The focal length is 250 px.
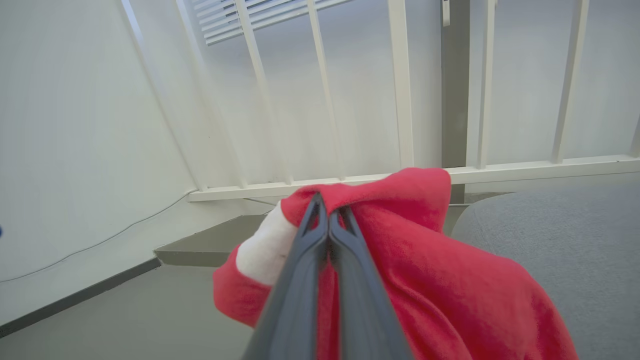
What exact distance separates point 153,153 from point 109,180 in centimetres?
16.9

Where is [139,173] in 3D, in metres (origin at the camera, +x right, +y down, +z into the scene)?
(-0.655, -0.020, 0.873)

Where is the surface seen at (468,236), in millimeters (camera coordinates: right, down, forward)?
(249, 96, 407)

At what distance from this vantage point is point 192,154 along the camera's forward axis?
92.5 cm

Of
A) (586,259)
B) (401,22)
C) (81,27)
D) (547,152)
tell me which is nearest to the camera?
(586,259)

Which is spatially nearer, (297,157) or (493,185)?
(493,185)

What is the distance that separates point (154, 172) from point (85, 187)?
21.1cm

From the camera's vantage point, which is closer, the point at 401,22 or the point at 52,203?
the point at 401,22

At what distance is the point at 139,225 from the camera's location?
0.922 meters

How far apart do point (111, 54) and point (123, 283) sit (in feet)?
2.775

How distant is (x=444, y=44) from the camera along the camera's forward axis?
72.6 cm

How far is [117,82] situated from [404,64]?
88.5 centimetres

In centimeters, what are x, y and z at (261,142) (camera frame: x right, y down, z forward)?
(-25.3, -16.2, 106.9)

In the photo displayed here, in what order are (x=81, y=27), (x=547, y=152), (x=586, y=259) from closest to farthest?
(x=586, y=259)
(x=81, y=27)
(x=547, y=152)

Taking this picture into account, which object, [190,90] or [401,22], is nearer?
[401,22]

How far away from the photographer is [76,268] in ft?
2.789

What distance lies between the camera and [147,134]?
2.792ft

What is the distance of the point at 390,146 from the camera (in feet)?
3.121

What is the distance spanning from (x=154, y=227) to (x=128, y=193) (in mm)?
166

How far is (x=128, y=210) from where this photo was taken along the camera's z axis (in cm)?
88.9

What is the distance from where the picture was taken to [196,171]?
945 millimetres

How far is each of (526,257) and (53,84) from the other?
3.921ft

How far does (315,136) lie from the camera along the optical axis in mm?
1011
